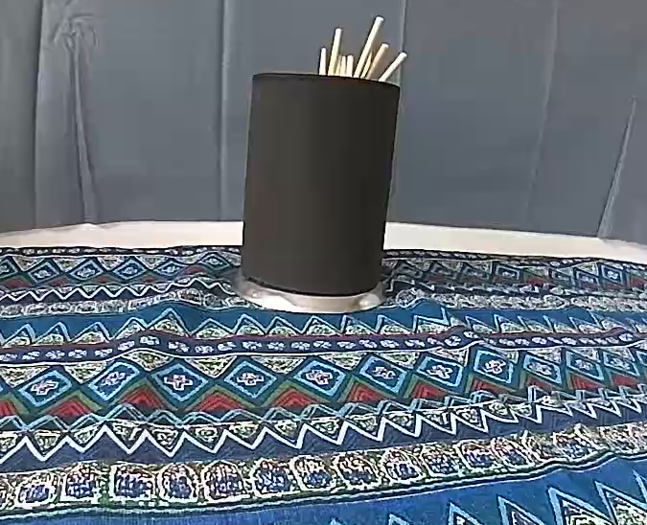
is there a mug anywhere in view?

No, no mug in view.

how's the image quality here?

It's a bit soft and grainy, but well lit enough to make everything out.

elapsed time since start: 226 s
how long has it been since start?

It's been 226 s since start.

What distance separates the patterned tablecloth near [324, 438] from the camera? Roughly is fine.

253 mm

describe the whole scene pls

A black cylinder with several thin pale sticks poking out of the top stands on a shiny round base. It sits on a blue cloth with zigzag and diamond bands, laid over a white surface. Grey-blue fabric hangs behind it.

